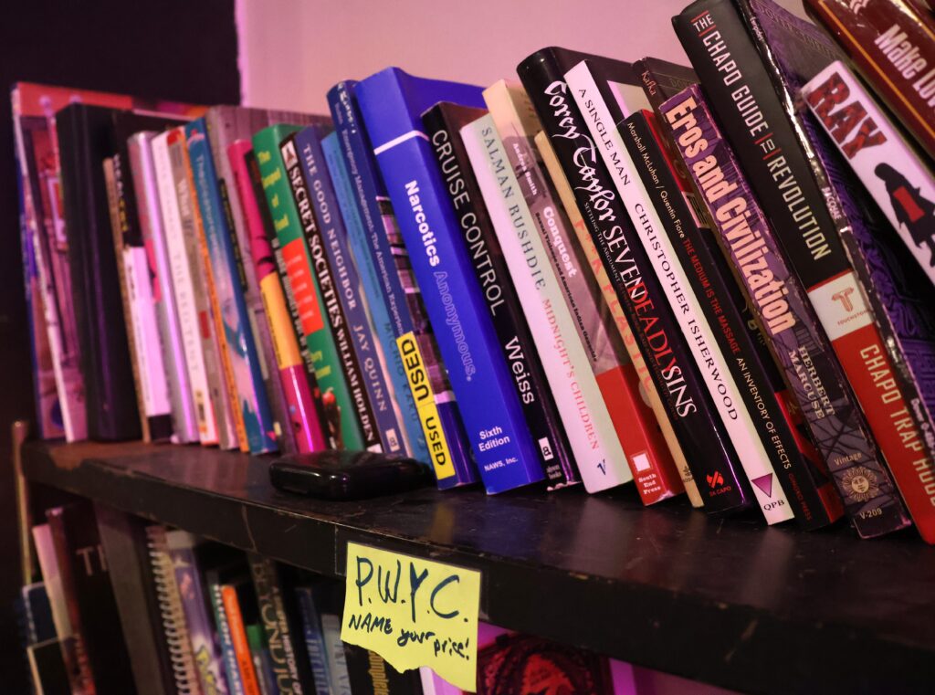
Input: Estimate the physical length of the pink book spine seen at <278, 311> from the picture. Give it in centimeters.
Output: I make the pink book spine seen at <278, 311> about 18.9 cm.
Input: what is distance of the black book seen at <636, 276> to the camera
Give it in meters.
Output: I'd estimate 0.522 m.
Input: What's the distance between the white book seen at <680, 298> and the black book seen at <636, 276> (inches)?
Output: It comes to 0.9 in.
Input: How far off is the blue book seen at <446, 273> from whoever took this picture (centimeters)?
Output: I'd estimate 58.2 cm.
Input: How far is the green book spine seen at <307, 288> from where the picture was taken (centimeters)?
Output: Its depth is about 66.7 cm.
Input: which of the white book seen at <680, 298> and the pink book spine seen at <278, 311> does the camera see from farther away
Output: the pink book spine
